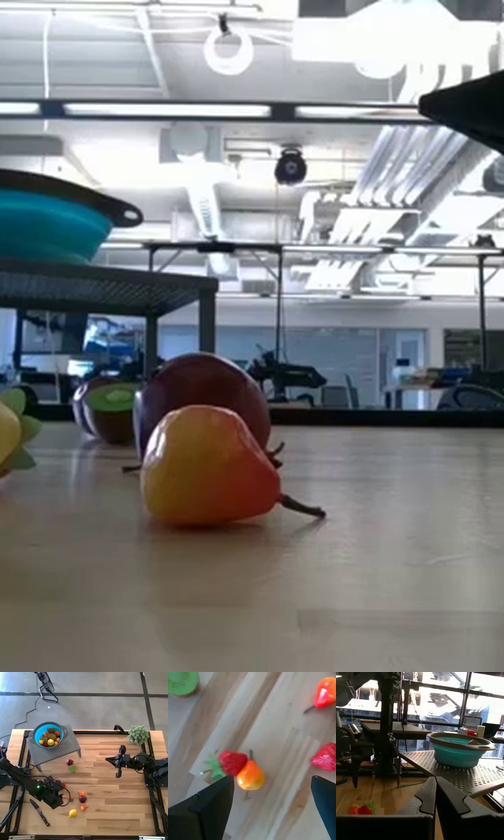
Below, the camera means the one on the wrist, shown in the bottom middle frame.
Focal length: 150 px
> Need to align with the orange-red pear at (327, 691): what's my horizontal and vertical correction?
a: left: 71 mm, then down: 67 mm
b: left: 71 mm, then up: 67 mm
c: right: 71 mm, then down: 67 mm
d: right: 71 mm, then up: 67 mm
d
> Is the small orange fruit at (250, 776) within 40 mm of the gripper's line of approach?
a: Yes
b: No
a
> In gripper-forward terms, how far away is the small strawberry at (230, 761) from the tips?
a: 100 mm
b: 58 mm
b
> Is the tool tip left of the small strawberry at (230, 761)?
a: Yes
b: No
b
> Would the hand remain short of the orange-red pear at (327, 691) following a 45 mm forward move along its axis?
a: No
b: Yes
b
